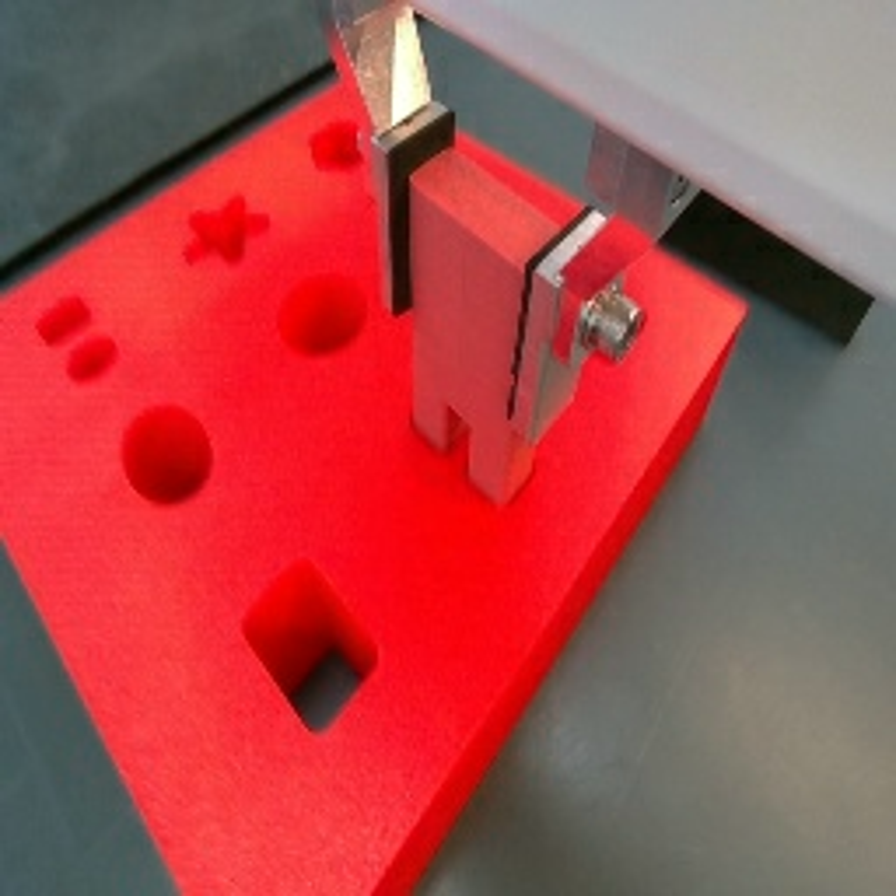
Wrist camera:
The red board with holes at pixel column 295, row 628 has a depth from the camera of 178 millimetres.
